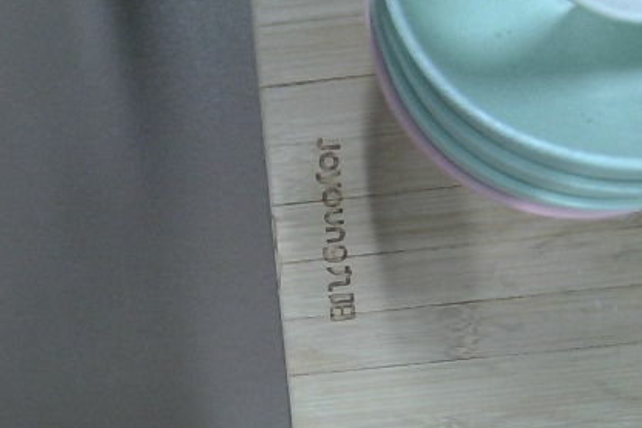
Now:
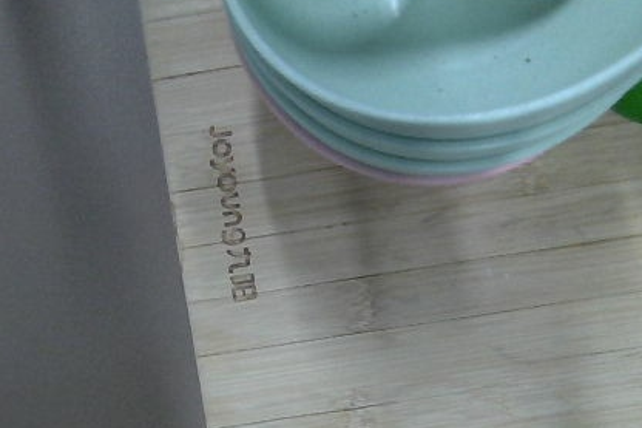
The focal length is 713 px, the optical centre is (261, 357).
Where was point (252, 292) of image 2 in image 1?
[350, 312]
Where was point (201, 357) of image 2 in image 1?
[293, 376]
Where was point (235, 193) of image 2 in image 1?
[339, 209]
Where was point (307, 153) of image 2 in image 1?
[417, 172]
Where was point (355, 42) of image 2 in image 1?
[501, 64]
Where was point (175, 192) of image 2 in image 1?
[277, 205]
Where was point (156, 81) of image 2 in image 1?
[264, 88]
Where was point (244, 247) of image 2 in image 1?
[345, 266]
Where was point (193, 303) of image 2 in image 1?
[289, 320]
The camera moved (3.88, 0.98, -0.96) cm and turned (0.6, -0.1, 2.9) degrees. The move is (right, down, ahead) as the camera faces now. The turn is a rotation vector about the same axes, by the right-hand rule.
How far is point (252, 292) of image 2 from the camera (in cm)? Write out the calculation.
Same point in image 1: (350, 312)
Lens distortion: small
Without the rotation = (350, 312) rotated by (-0.6, 0.1, -2.9) degrees = (349, 315)
Parallax in x = 349 - 252 = 97 px
Pixels from centre = 349 - 261 = 88 px
Depth = (focal length × move right - pixels from centre × move ahead) / parallax = (713 × 3.88 - 88 × (-0.96)) / 97 = (2766.44 - (-84.48)) / 97 = 2850.92 / 97 = 29.4 cm
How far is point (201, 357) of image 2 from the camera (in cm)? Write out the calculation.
Same point in image 1: (293, 376)
Lens distortion: small
Without the rotation = (293, 376) rotated by (-0.6, 0.1, -2.9) degrees = (295, 382)
Parallax in x = 295 - 201 = 94 px
Pixels from centre = 295 - 261 = 34 px
Depth = (focal length × move right - pixels from centre × move ahead) / parallax = (713 × 3.88 - 34 × (-0.96)) / 94 = (2766.44 - (-32.64)) / 94 = 2799.08 / 94 = 29.8 cm
